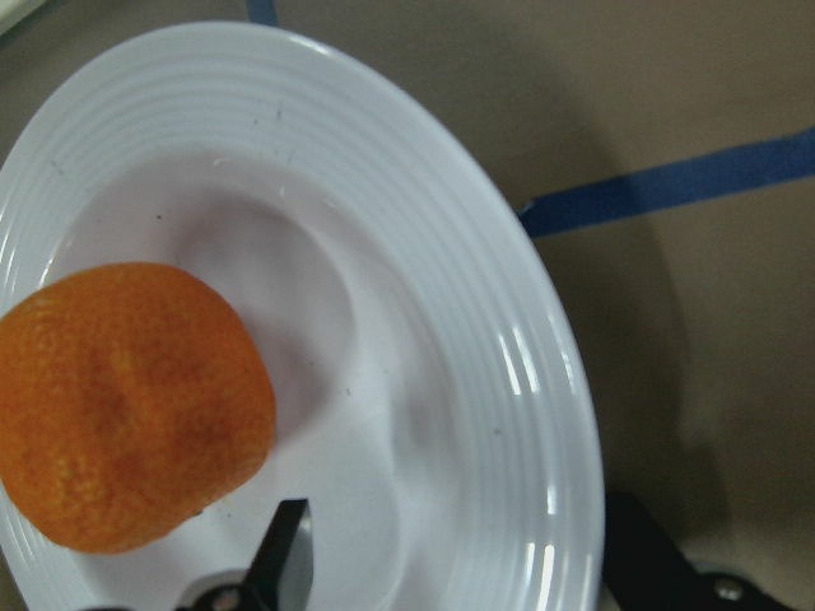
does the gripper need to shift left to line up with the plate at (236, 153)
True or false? true
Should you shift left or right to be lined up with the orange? That's left.
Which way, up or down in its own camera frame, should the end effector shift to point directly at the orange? Move the hand up.
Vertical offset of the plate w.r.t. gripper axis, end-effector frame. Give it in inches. Around 3.8 inches up, I think.
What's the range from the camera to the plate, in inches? That's 6.0 inches.
